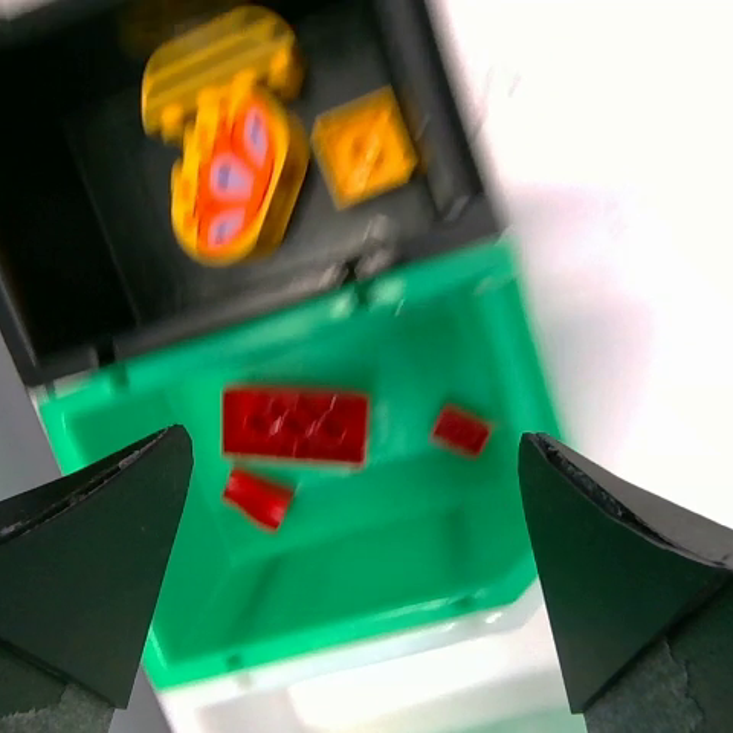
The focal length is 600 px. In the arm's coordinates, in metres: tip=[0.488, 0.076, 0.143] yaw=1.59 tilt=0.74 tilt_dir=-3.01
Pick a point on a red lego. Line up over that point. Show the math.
Red lego: pixel (268, 420)
Spot straight below the gripper: (395, 369)
Gap right in the picture: about -0.053 m
Gap up in the picture: about -0.021 m
Picture right, in the arm's axes = (cos(yaw), sin(yaw)) = (cos(1.59), sin(1.59)) = (-0.019, 1.000)
Picture up, in the arm's axes = (-sin(yaw), cos(yaw)) = (-1.000, -0.019)
Move = gap right * picture right + gap up * picture up = -0.053 * (-0.019, 1.000) + (-0.021) * (-1.000, -0.019) = (0.022, -0.053) m
Goal = tip + move = (0.488, 0.076) + (0.022, -0.053) = (0.510, 0.023) m
Length of the move = sqrt(0.022^2 + (-0.053)^2) = 0.057 m
Lined up already (within 0.02 m)? 0.057 >= 0.02, so no
